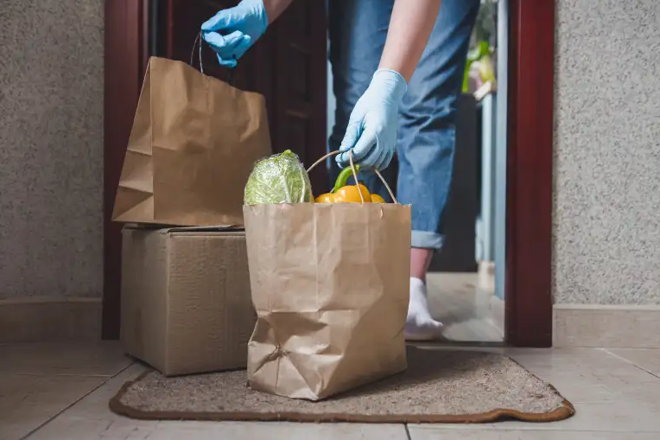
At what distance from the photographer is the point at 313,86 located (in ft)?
7.12

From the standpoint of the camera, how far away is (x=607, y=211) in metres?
1.52

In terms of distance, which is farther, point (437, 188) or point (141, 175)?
point (437, 188)

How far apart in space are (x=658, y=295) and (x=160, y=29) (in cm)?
146

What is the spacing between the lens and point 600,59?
1516 millimetres

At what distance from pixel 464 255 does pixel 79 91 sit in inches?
95.6

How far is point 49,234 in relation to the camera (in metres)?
1.51

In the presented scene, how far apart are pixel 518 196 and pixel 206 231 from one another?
805 millimetres

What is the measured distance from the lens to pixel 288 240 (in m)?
0.96

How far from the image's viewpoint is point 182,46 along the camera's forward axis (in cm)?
161

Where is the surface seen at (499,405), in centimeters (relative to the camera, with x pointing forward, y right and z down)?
(96, 27, 30)

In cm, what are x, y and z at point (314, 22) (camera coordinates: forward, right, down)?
(212, -5, -70)

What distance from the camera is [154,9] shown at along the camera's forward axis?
5.08ft

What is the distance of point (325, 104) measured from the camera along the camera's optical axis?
2233mm

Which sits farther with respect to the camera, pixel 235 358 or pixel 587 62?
pixel 587 62

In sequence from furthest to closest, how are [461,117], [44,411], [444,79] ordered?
[461,117] → [444,79] → [44,411]

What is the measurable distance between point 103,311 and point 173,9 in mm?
805

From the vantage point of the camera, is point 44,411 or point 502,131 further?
point 502,131

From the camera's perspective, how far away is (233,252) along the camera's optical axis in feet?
3.88

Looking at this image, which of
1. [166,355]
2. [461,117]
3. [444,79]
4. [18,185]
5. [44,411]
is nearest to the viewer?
[44,411]

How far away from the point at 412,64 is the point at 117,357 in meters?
1.00

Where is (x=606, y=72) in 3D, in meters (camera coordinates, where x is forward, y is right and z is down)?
(1.51, 0.70, -0.37)

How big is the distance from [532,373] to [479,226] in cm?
225
